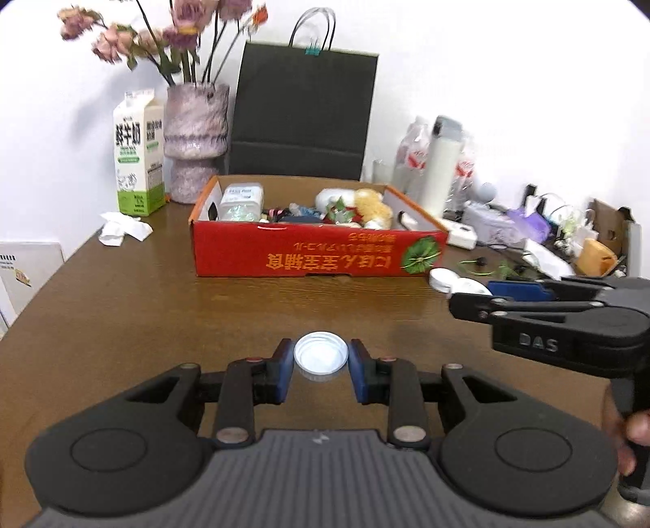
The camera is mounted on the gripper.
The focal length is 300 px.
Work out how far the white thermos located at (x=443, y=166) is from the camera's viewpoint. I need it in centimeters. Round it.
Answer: 54
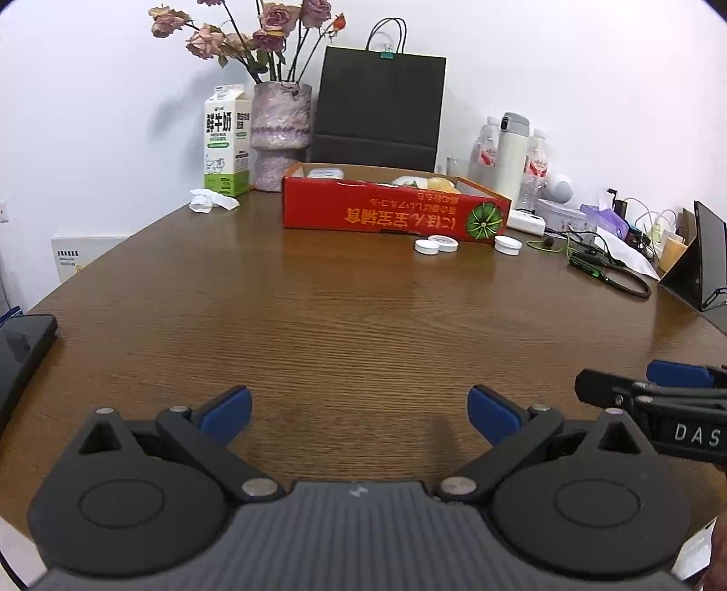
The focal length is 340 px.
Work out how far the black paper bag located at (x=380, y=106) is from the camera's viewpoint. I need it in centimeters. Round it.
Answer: 59
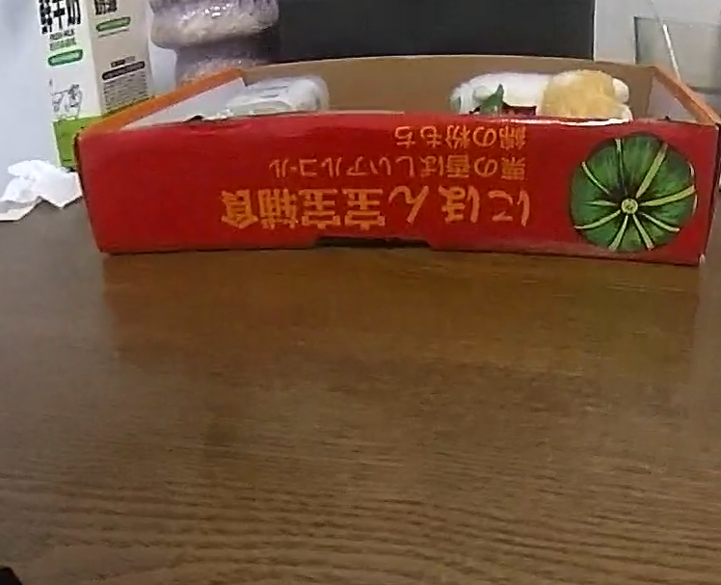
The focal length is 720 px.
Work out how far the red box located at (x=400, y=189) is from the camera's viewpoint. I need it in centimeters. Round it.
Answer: 33
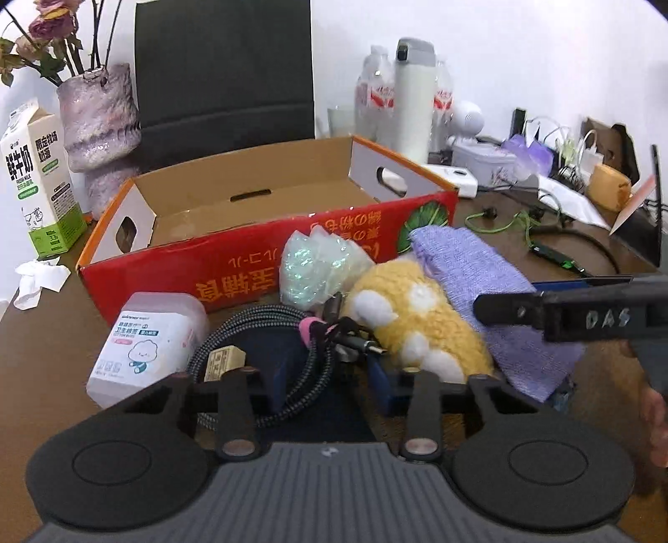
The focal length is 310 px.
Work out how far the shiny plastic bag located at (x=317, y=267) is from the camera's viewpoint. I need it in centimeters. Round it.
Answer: 19
